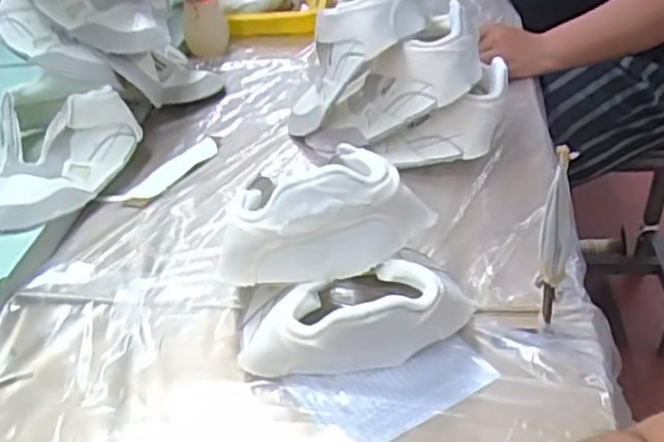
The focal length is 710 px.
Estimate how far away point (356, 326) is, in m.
0.530
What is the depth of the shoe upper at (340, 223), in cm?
59.0
